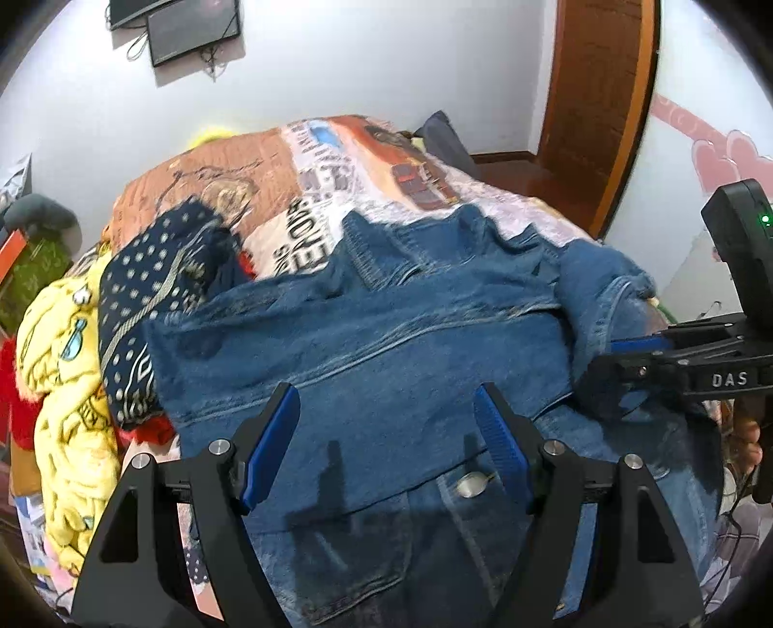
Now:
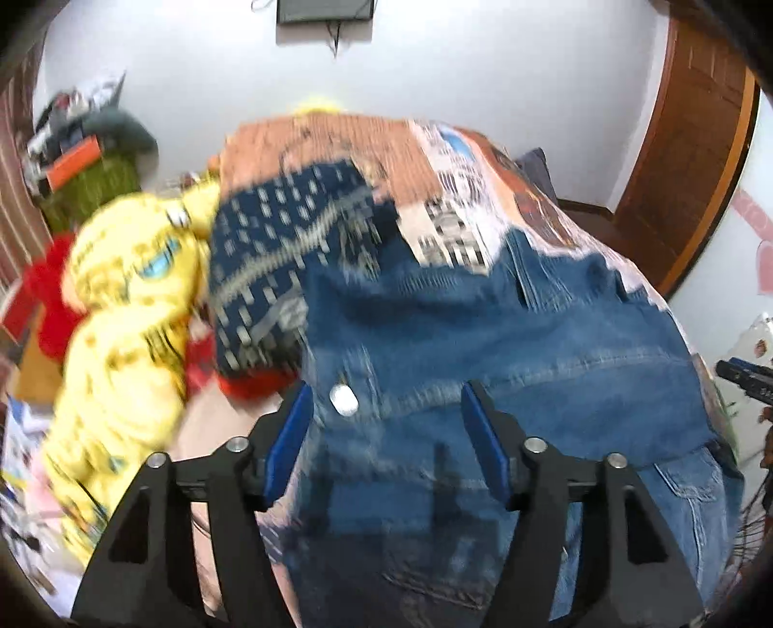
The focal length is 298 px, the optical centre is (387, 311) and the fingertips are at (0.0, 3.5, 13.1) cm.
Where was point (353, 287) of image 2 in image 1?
[169, 329]
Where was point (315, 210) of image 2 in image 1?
[167, 259]
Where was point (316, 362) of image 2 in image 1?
[167, 403]
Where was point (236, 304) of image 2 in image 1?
[111, 369]
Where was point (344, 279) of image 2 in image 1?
[164, 324]
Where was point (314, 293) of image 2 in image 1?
[150, 343]
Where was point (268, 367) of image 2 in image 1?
[147, 413]
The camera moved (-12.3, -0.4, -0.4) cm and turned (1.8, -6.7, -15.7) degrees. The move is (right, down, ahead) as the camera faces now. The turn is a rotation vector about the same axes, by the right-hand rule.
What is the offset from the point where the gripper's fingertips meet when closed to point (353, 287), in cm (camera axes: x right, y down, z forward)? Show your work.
In image 1: (169, 329)
Lens distortion: too large to triangulate
Depth ≈ 22.7 cm
Right of the camera = (x - centre x) · depth / focal length = (353 - 387) · 22.7 / 298 = -2.6 cm
Down from the camera = (y - centre y) · depth / focal length = (287 - 311) · 22.7 / 298 = -1.8 cm
From the fingertips = (right, down, depth) - fingertips = (-2.6, -1.8, 22.7) - (0.0, 3.5, 13.1) = (-2.6, -5.3, 9.6) cm
Would the fingertips close on that exact spot? no
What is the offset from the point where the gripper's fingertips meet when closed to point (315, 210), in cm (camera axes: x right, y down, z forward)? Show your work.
In image 1: (167, 259)
Lens distortion: too large to triangulate
Depth ≈ 31.6 cm
Right of the camera ≈ -8.1 cm
Down from the camera ≈ -11.4 cm
From the fingertips = (right, down, depth) - fingertips = (-8.1, -11.4, 31.6) - (0.0, 3.5, 13.1) = (-8.1, -14.9, 18.5) cm
Would the fingertips close on that exact spot? no
